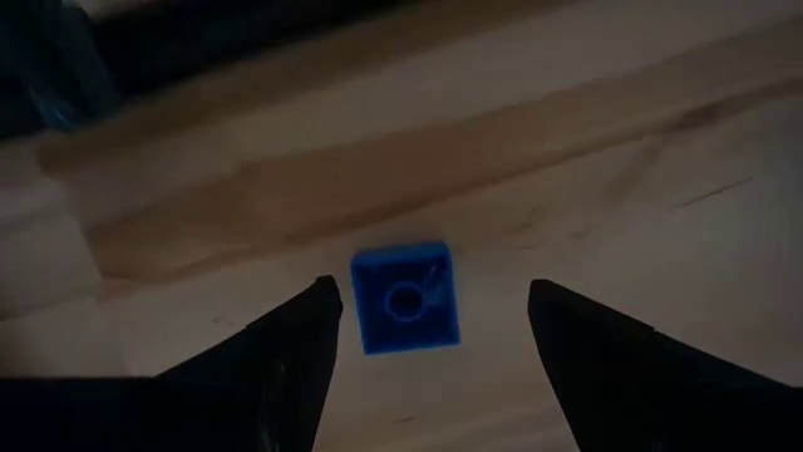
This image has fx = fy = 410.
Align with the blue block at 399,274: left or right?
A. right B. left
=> B
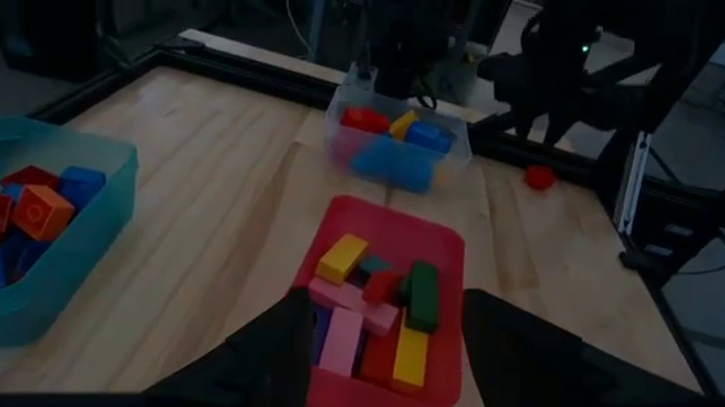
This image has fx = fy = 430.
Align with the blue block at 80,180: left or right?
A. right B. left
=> B
